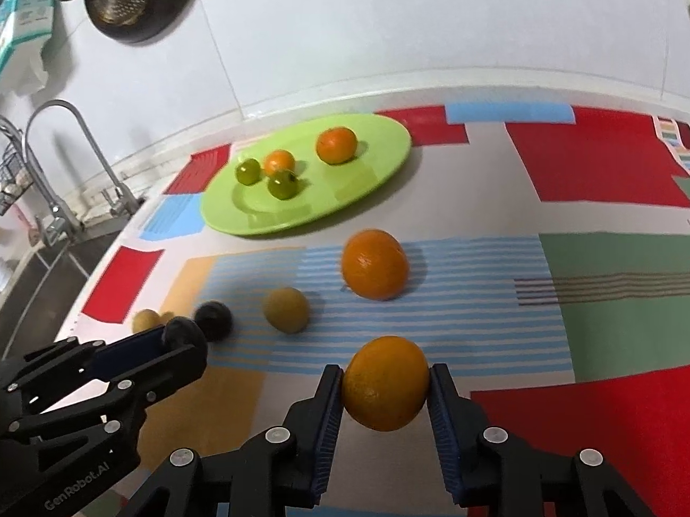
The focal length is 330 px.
> Estimate the real-world distance between the green plate at <231, 206> and the small orange at <384, 381>.
Straight line: 10.2 in.
> Which is farther away in this picture, the green plate or the yellow fruit at <284, 307>?
The green plate is the more distant one.
> Give me the width of the small orange at <384, 381>, please.
1.1 in
